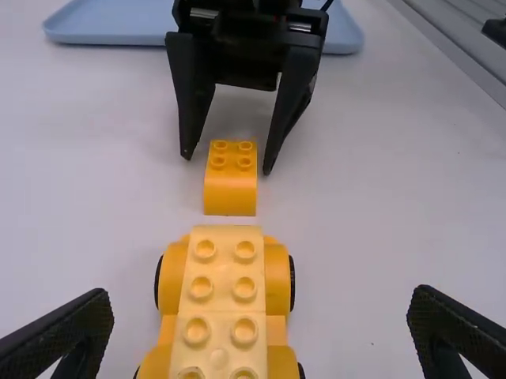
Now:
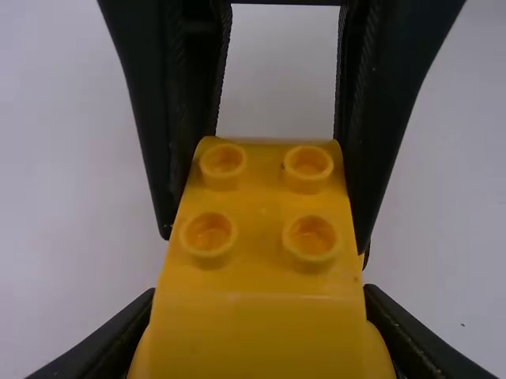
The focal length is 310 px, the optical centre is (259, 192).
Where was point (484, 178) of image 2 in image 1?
[400, 237]
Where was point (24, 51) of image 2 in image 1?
[41, 113]
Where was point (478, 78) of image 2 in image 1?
[404, 156]
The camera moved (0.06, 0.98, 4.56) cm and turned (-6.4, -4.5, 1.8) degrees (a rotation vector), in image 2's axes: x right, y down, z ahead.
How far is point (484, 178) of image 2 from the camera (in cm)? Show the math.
Match in image 1: (400, 237)
Lens distortion: small
Corrected for the turn = (400, 237) rotated by (6.4, 4.5, -1.8) degrees = (430, 198)
Shift in x = 430 - 484 = -54 px
Pixels from centre = 430 - 259 = 171 px
Depth = (focal length · move right - pixels from centre · move ahead) / shift = (310 · 0.06 - 171 · 4.56) / (-54) = (18.6 - 779.76) / (-54) = -761.16 / (-54) = 14.1 cm
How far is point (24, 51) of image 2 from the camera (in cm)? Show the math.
Match in image 1: (41, 113)
Lens distortion: small
Corrected for the turn = (41, 113) rotated by (6.4, 4.5, -1.8) degrees = (66, 87)
Shift in x = 66 - 24 = 42 px
Pixels from centre = 66 - 259 = -193 px
Depth = (focal length · move right - pixels from centre · move ahead) / shift = (310 · 0.06 - (-193) · 4.56) / 42 = (18.6 - (-880.08)) / 42 = 898.68 / 42 = 21.4 cm
